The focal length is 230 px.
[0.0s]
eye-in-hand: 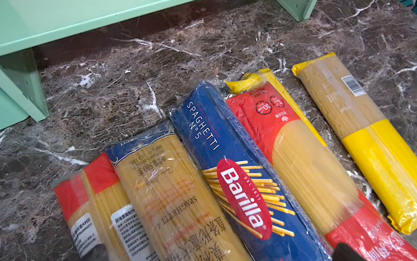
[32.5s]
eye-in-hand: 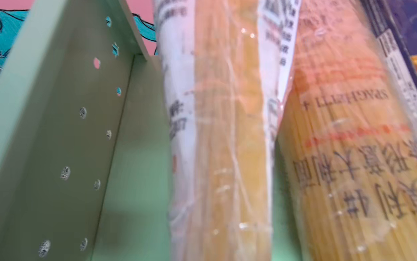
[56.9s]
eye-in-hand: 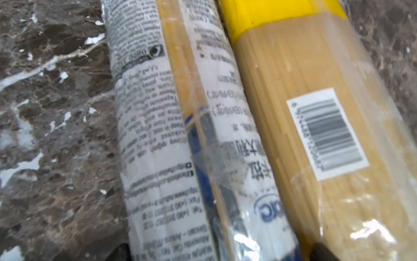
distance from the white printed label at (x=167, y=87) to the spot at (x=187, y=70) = 0.012m
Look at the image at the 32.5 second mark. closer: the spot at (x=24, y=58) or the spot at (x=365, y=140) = the spot at (x=24, y=58)
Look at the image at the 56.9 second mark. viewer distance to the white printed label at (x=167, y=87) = 0.096m
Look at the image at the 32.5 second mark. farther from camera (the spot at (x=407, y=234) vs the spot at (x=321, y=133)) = the spot at (x=321, y=133)
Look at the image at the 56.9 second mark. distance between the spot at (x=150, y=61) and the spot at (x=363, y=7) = 0.184m
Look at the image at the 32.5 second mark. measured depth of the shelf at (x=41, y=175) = 0.096m
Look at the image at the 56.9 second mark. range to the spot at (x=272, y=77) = 0.116m
